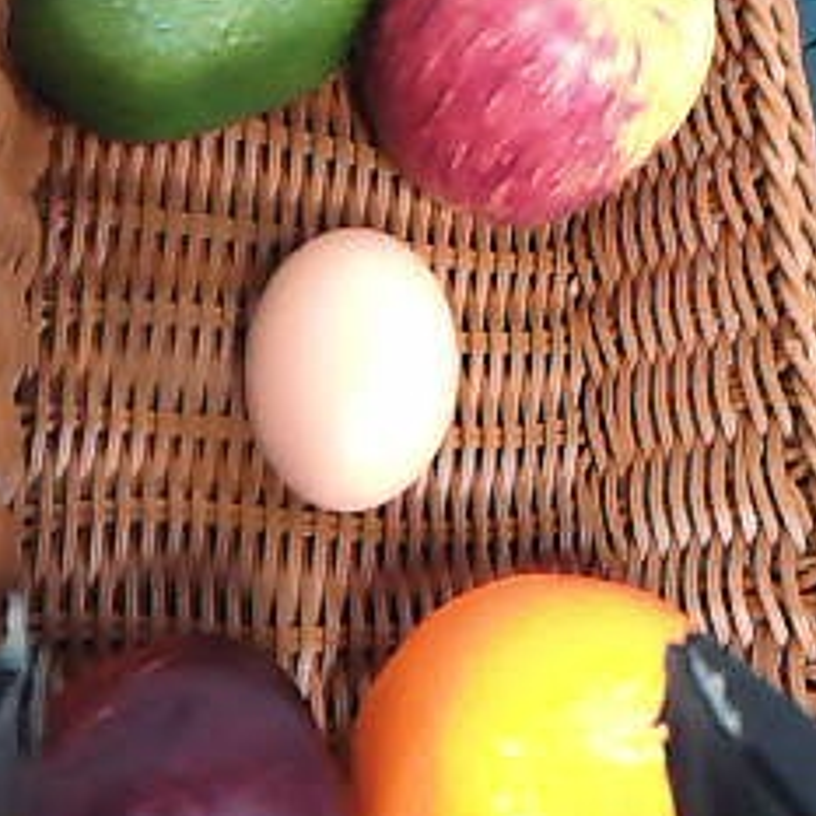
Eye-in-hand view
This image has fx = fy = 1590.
For my lab report, what is the width of the egg at x=348, y=344 in millimeters? Leave out the unit.
Answer:
42
Distance from the orange at x=513, y=796 to the egg at x=348, y=344 in millimeters? Leave out the unit.
Answer:
91
